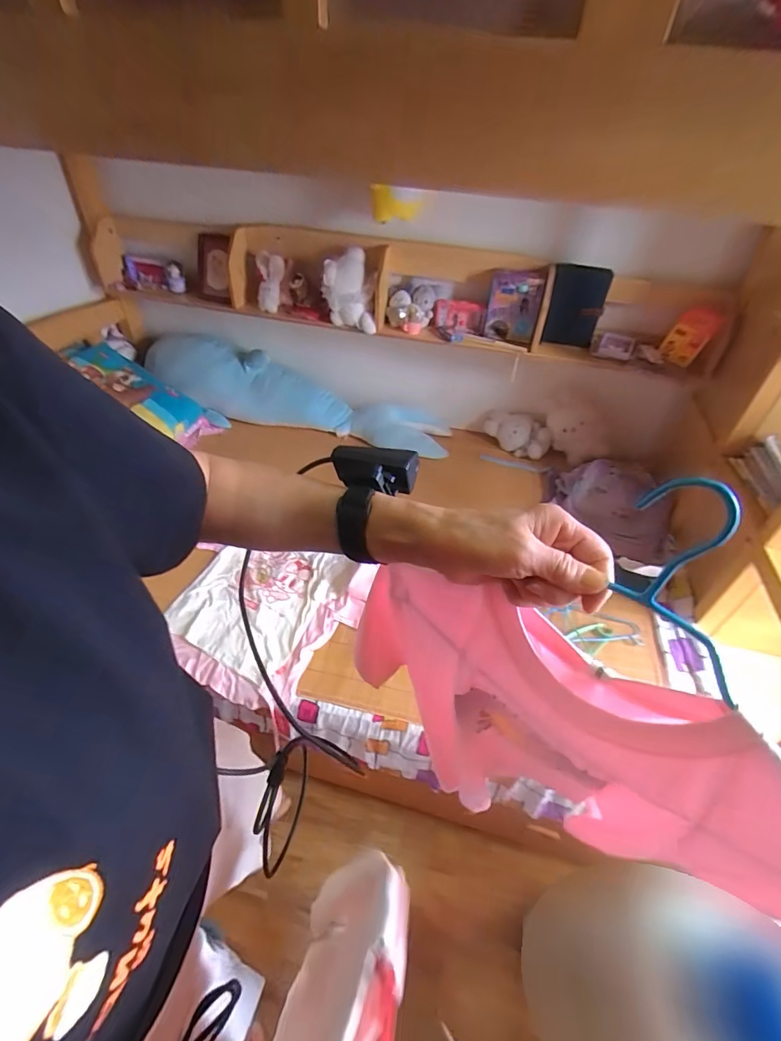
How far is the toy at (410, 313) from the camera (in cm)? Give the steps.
Endpoints: (416, 286), (416, 336)
True size ≈ 16.1 cm
Size in pixels = 336 − 286 = 50 px
Focal length ≈ 460 px
Distance from the camera = focal length × true size / size in pixels = 460 × 16.1 / 50 = 148.1 cm
